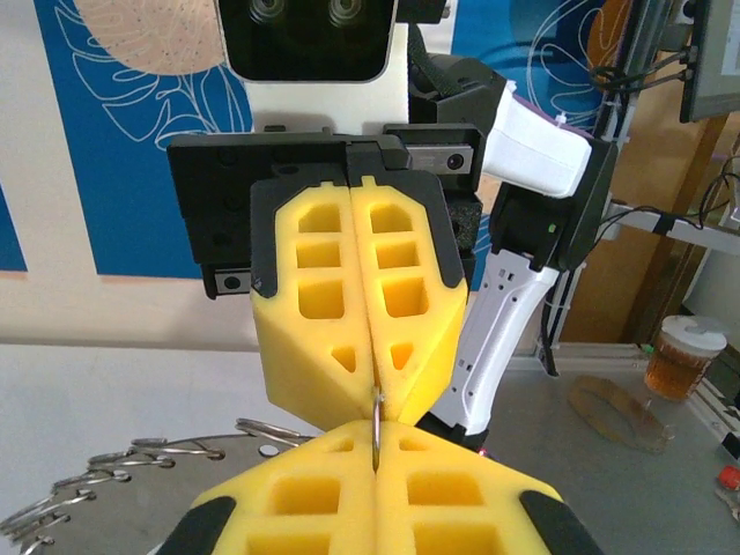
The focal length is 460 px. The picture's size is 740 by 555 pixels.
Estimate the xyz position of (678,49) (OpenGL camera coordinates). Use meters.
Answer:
(0.409, 0.303, -0.599)

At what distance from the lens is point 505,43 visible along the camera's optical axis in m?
0.619

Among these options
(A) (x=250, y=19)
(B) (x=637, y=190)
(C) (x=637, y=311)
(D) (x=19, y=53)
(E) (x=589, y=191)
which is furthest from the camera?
(C) (x=637, y=311)

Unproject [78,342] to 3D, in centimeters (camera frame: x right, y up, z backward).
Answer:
(-53.1, -12.0, -81.7)

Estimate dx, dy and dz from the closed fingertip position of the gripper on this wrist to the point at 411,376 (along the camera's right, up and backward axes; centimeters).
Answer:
(0.7, 1.4, 0.0)

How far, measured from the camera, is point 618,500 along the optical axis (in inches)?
23.45

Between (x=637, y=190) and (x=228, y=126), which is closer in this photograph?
(x=228, y=126)

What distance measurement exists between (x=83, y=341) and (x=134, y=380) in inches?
7.01

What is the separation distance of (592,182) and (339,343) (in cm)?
38.7

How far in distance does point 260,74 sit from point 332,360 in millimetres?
86

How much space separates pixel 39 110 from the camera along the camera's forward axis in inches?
24.91

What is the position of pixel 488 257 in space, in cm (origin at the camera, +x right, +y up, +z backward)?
(12.4, 2.1, -48.0)

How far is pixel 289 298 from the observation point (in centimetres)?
10.1

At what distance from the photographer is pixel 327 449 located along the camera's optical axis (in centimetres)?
7.9

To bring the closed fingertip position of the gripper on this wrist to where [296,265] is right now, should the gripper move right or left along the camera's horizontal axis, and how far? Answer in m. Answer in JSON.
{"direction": "left", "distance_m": 0.019}

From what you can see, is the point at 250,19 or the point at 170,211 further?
the point at 170,211

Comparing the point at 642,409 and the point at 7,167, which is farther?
the point at 642,409

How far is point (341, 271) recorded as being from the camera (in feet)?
0.352

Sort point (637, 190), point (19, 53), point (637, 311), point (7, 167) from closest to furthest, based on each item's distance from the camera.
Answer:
point (19, 53)
point (7, 167)
point (637, 190)
point (637, 311)

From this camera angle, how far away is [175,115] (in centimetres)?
64.4

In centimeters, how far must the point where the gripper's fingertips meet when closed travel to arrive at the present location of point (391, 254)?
4.5

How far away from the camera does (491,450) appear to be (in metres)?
0.654

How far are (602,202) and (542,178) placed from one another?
9.7 cm

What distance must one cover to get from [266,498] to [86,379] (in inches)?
31.33

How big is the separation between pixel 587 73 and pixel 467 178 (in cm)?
60.8

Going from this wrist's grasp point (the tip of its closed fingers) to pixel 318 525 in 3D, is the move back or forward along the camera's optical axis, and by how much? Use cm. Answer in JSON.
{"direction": "back", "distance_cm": 3.4}

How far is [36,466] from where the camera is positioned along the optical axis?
574 millimetres
